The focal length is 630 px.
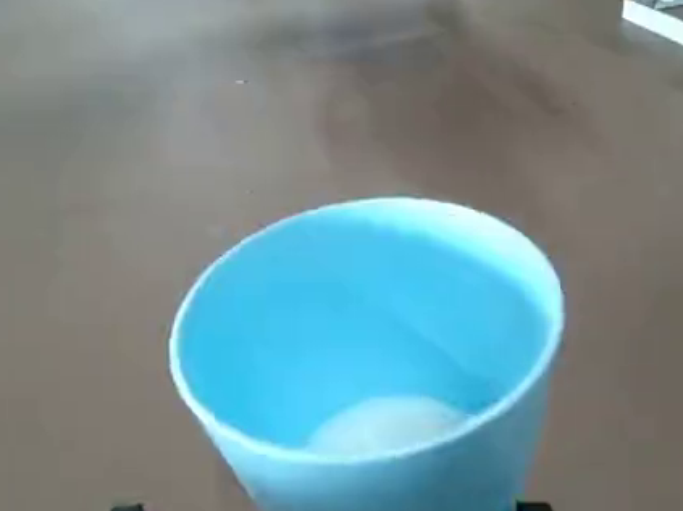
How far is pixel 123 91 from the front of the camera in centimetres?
52.6

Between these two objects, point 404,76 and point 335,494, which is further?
point 404,76

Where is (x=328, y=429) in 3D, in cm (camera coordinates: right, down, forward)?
(-0.3, 4.8, 17.1)

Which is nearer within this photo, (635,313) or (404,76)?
(635,313)

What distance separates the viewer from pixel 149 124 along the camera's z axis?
0.454 m

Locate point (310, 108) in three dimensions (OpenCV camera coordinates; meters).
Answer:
(-0.020, -0.099, 0.433)

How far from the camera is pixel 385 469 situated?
10.0cm

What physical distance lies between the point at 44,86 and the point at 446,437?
577 mm

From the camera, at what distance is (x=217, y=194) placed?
1.155 ft

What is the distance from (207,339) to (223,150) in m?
0.274

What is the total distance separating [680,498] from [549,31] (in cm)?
41.0

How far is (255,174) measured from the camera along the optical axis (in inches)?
14.32

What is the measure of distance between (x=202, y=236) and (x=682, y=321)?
0.716 ft

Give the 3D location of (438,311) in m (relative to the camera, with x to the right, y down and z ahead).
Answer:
(0.025, 0.015, 0.161)

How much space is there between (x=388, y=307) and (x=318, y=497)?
0.067 meters

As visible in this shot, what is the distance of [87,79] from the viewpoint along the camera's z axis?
566 millimetres

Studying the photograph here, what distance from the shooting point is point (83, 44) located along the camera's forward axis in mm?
666

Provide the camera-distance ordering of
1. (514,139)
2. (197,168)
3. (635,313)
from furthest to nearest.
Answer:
(197,168), (514,139), (635,313)

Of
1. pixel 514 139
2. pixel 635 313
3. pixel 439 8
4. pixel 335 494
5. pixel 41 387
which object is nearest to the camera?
pixel 335 494

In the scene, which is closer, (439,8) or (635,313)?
(635,313)

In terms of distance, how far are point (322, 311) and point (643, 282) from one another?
14.1 centimetres

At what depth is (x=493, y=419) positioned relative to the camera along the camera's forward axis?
0.102 m

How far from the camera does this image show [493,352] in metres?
0.151
